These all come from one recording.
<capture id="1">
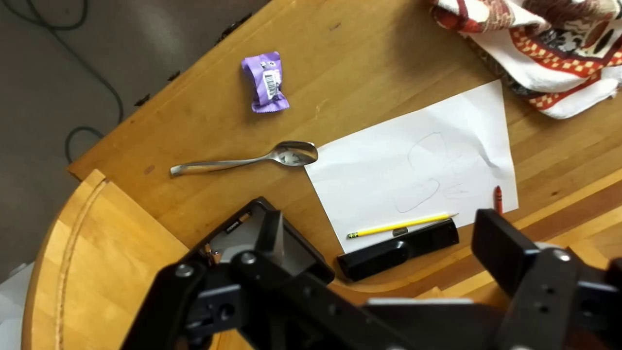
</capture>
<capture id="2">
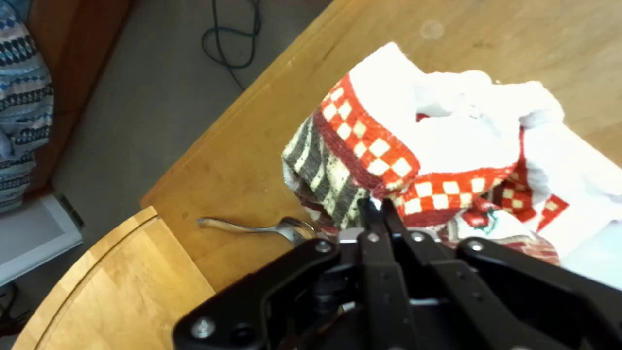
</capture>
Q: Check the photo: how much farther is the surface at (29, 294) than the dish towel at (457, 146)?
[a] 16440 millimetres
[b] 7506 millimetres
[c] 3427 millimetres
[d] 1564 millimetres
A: c
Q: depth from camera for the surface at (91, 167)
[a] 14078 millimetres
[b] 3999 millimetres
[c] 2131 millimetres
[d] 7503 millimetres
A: c
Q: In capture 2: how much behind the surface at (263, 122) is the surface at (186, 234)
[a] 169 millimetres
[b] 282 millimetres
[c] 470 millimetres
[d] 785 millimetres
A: a
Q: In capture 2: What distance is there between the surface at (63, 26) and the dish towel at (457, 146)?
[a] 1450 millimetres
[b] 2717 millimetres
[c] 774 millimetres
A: a
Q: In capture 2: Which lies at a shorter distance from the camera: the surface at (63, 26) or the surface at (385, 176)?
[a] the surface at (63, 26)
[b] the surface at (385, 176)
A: b
